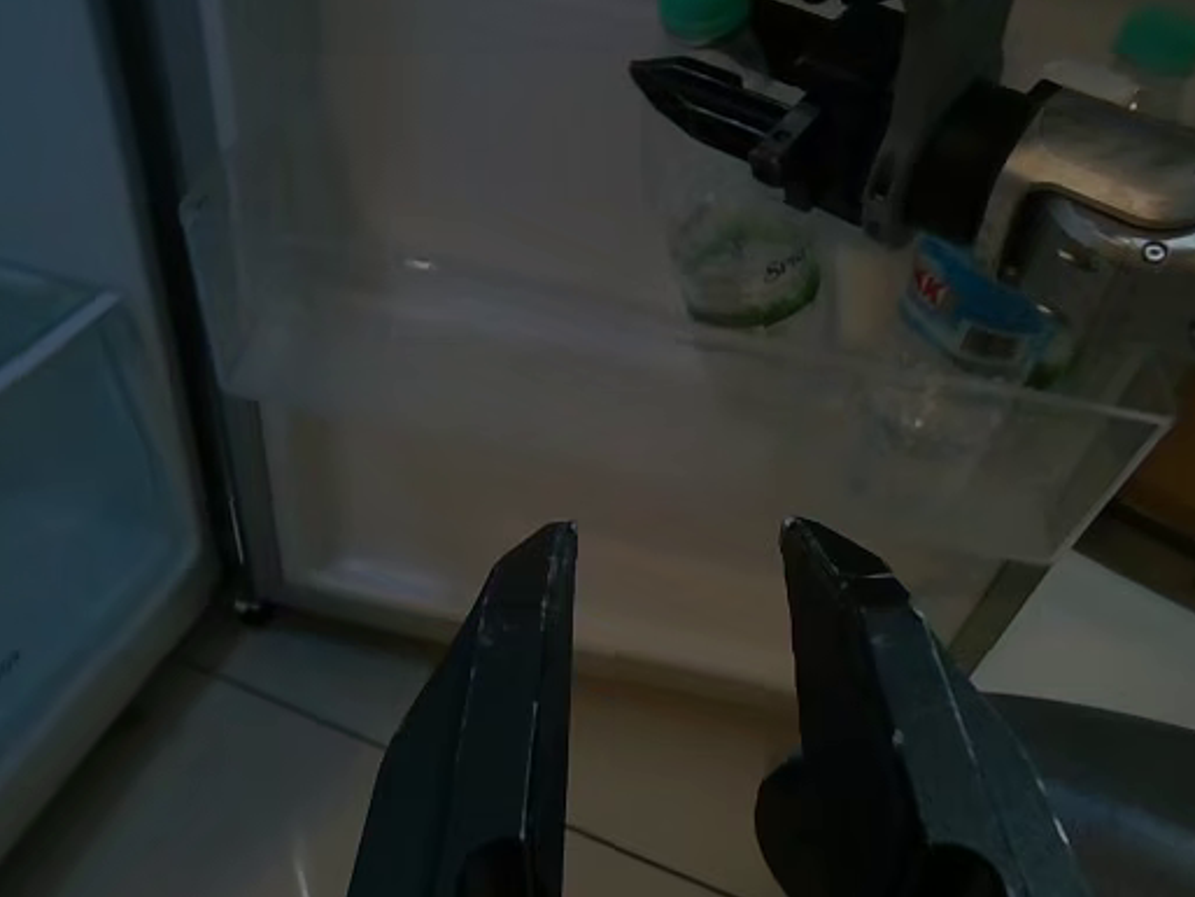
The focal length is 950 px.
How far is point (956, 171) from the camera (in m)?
0.275
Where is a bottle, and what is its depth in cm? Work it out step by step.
Location: (1161, 45)
Edge pixels: (1113, 43), (1194, 74)
Span in pixels = √((1194 - 1113)² + (74 - 43)²) = 87 px
Physical span ≈ 2.9 cm
Distance = focal length · physical span / span in pixels = 950 · 2.9 / 87 = 31.7 cm
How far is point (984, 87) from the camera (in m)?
0.274
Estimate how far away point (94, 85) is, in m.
0.446
